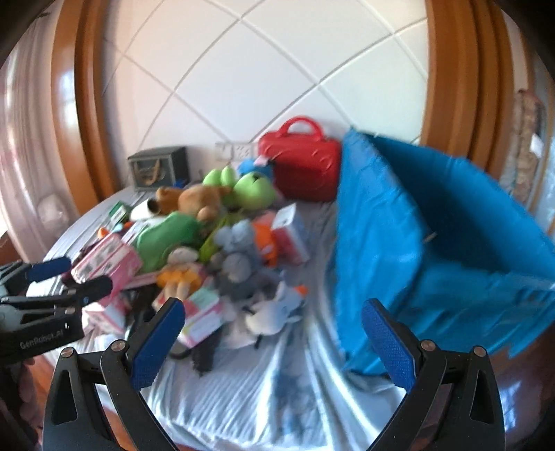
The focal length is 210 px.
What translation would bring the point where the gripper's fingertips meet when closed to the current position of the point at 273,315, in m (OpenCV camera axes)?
(-0.002, 0.097, 0.216)

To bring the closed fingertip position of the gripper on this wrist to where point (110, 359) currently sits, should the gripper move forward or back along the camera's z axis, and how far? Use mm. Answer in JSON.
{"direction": "back", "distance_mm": 76}

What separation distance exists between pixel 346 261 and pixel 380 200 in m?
0.145

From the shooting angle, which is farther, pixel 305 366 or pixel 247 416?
pixel 305 366

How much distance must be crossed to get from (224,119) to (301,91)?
32.5 centimetres

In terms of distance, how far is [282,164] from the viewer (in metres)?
0.687

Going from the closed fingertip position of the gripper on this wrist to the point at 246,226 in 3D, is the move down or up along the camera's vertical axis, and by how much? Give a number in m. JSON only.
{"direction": "up", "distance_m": 0.056}

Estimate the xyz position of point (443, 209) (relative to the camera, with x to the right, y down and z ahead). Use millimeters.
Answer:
(558, -89, 540)

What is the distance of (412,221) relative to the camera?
0.123m

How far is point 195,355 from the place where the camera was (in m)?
0.307

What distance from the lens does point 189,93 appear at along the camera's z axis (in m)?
0.693

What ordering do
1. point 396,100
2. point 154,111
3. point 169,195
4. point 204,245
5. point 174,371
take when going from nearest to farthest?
point 174,371
point 204,245
point 169,195
point 396,100
point 154,111

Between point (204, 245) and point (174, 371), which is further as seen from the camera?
point (204, 245)

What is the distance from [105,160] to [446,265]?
1263 millimetres

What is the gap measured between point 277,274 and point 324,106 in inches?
25.59

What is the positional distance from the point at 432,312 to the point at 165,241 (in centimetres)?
42.4

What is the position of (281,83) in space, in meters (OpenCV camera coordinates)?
(0.030, -0.575, 0.652)

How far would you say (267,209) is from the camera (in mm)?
593

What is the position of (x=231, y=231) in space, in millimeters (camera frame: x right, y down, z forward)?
(-84, -11, 418)

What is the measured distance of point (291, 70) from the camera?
2.025ft

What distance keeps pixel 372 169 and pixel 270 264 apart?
0.300 m

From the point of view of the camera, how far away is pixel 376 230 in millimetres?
163

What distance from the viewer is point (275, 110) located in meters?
0.724

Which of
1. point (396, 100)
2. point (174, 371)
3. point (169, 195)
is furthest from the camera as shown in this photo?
point (396, 100)

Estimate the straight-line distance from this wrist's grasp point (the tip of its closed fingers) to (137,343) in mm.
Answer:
85

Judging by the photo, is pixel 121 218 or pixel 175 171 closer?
pixel 121 218

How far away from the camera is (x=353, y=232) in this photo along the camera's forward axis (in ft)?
0.872
